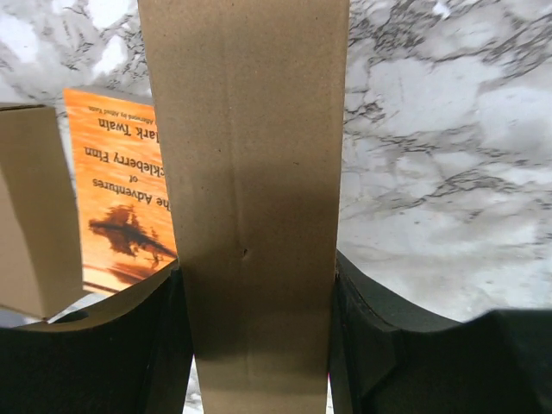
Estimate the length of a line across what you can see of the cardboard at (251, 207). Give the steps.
Physical size ~ 5.0 cm
Endpoints: (172, 207), (337, 207)
Size in pixels = 337 - 172 = 165 px
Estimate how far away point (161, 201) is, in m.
0.246
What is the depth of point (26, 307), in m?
0.297
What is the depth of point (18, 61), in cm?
26.8
